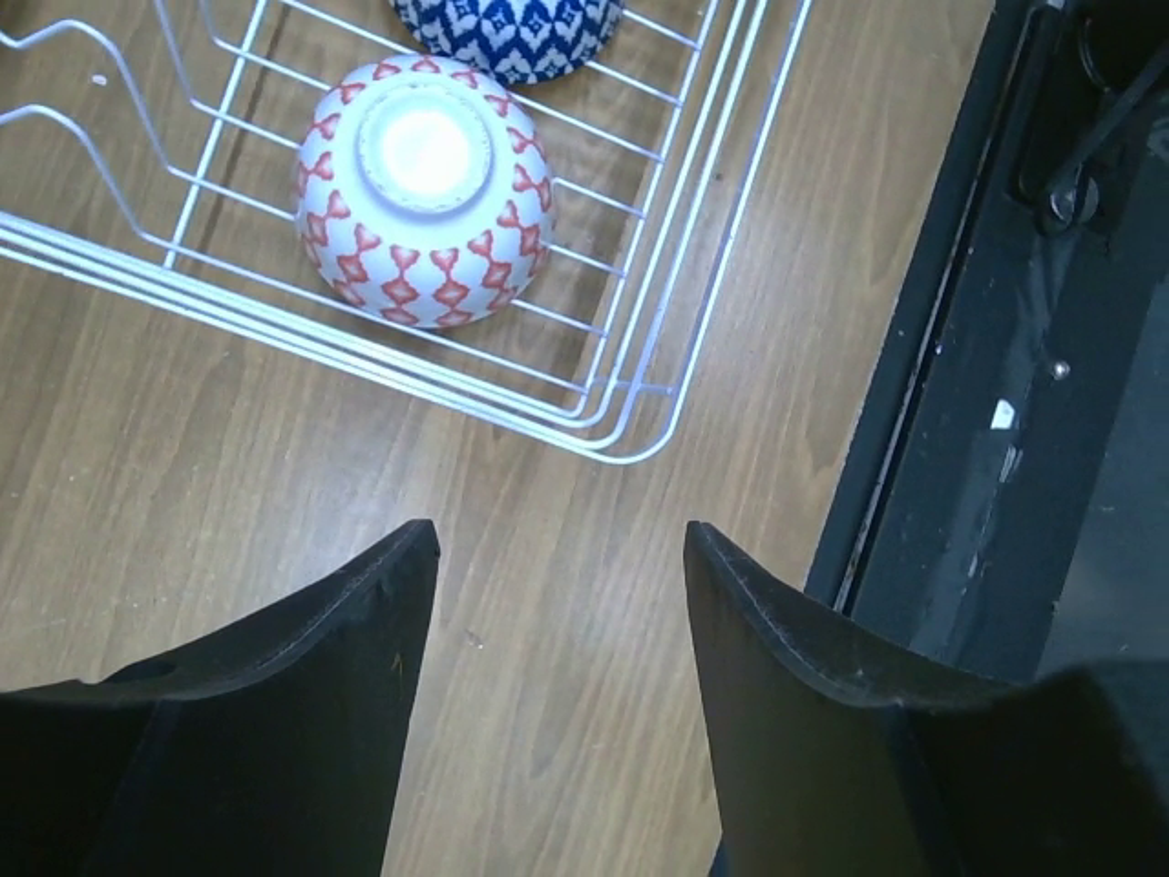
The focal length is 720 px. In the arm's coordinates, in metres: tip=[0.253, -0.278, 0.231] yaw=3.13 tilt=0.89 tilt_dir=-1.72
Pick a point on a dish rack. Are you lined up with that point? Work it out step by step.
Dish rack: pixel (189, 108)
Spot straight below the gripper: (509, 485)
Error right in the picture ≈ -0.148 m
Error up in the picture ≈ 0.178 m
Picture right, in the arm's axes = (cos(yaw), sin(yaw)) = (cos(3.13), sin(3.13)) = (-1.000, 0.012)
Picture up, in the arm's axes = (-sin(yaw), cos(yaw)) = (-0.012, -1.000)
Move = error right · picture right + error up · picture up = -0.148 · (-1.000, 0.012) + 0.178 · (-0.012, -1.000) = (0.146, -0.180) m
New position = tip + move = (0.253, -0.278) + (0.146, -0.180) = (0.399, -0.458) m
Length of the move = √(0.146² + (-0.180)²) = 0.232 m
Lined up (within 0.02 m)? 0.232 ≥ 0.02, so no
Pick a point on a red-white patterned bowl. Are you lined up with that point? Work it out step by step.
Red-white patterned bowl: pixel (424, 181)
Spot straight below the gripper: (509, 485)
Error right in the picture ≈ -0.035 m
Error up in the picture ≈ 0.119 m
Picture right, in the arm's axes = (cos(yaw), sin(yaw)) = (cos(3.13), sin(3.13)) = (-1.000, 0.012)
Picture up, in the arm's axes = (-sin(yaw), cos(yaw)) = (-0.012, -1.000)
Move = error right · picture right + error up · picture up = -0.035 · (-1.000, 0.012) + 0.119 · (-0.012, -1.000) = (0.034, -0.119) m
New position = tip + move = (0.253, -0.278) + (0.034, -0.119) = (0.287, -0.397) m
Length of the move = √(0.034² + (-0.119)²) = 0.124 m
Lined up (within 0.02 m)? 0.124 ≥ 0.02, so no
